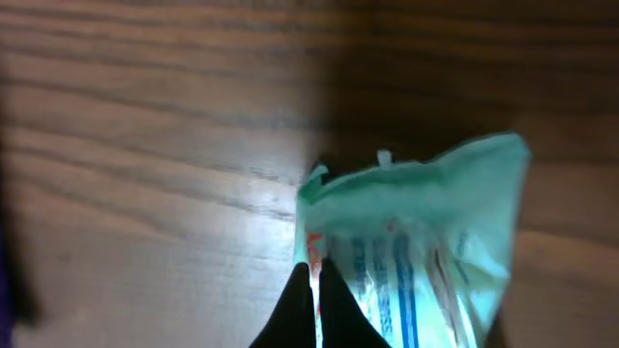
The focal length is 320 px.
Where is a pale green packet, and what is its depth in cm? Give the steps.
Location: (409, 221)
Opposite edges: (296, 240), (513, 240)
Size in the image = 513 - 296 = 217 px
Real size: about 7.7 cm
Depth = focal length * real size / size in the image = 320 * 7.7 / 217 = 11.4 cm
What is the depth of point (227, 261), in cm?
13.2
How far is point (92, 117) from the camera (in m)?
0.12
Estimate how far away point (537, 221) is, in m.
0.11
